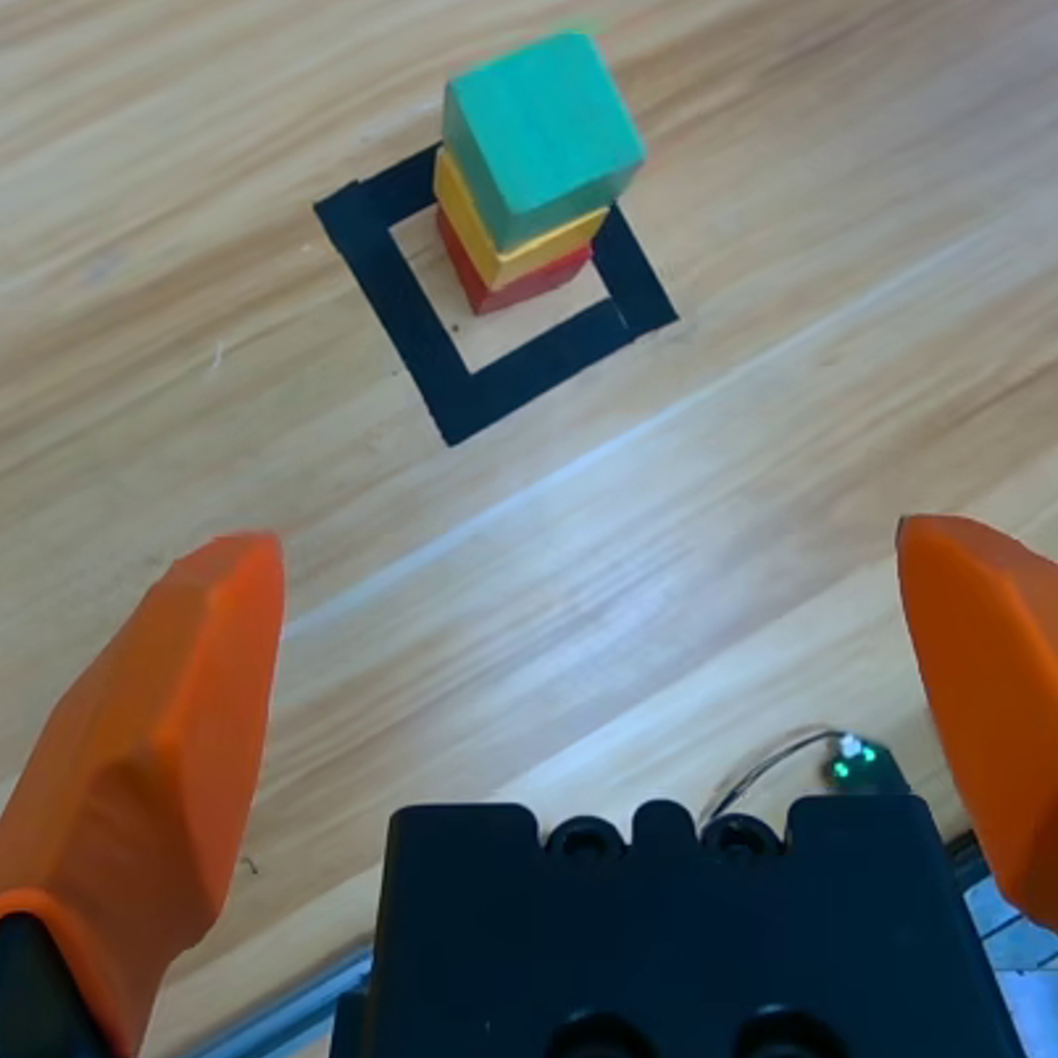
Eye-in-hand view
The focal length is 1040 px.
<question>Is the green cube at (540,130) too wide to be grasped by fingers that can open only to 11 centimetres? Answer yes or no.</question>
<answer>no</answer>
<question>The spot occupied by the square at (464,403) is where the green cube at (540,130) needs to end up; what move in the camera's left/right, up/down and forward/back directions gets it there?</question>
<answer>left by 2.7 centimetres, down by 6.1 centimetres and forward by 11.4 centimetres</answer>
